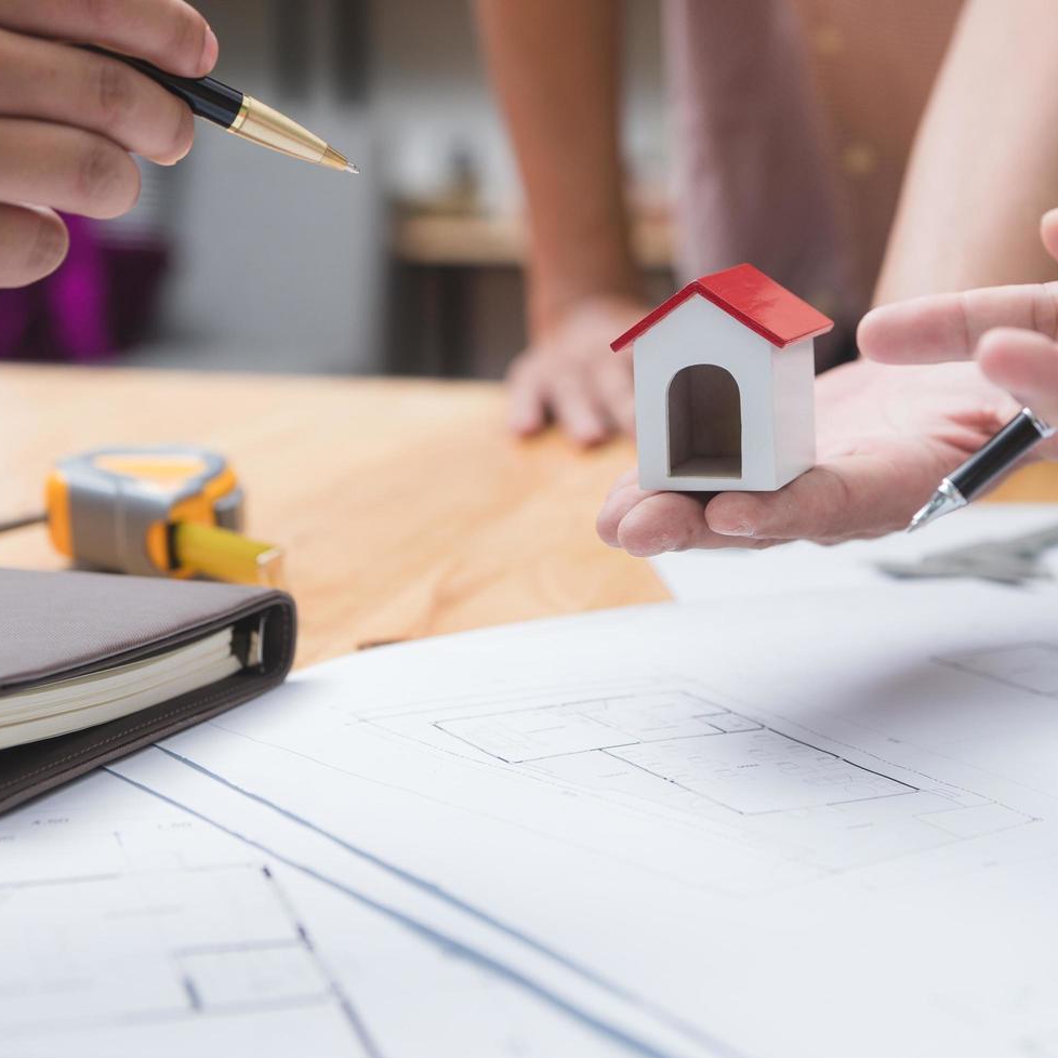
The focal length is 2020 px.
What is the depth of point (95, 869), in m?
0.45
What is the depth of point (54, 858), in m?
0.45
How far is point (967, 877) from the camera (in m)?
0.44
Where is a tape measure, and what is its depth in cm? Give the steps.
Position in the image: (156, 515)
Edge pixels: (44, 490), (280, 551)
Apparent size = sqrt((280 - 44)**2 + (551 - 490)**2) = 244 px
Actual size ~ 7.9 cm
Depth = focal length * actual size / apparent size = 2020 * 7.9 / 244 = 65.4 cm
